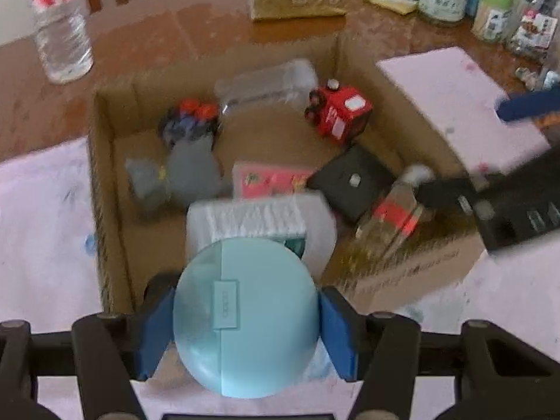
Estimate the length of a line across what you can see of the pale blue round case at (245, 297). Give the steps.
Real span ~ 5.4 cm
Edges: (245, 237), (245, 399)
Apparent span = 399 - 237 = 162 px
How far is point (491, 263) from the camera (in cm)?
31.6
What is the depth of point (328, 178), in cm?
32.7
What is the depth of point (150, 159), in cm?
38.9
